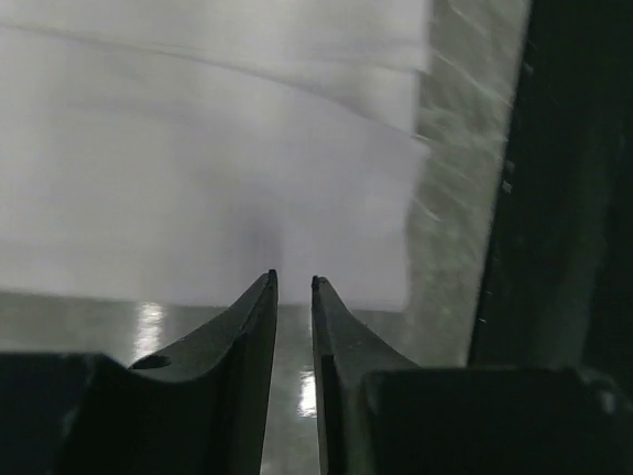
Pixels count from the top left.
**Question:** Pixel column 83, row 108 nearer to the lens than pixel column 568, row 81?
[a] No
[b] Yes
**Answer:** b

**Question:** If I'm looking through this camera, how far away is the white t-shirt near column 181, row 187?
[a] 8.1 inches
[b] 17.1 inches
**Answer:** a

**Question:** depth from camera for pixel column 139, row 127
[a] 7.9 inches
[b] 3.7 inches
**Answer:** a

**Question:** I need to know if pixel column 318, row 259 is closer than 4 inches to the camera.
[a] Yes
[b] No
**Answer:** b

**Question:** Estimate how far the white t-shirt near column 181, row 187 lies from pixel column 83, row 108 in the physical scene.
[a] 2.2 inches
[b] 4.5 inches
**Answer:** a

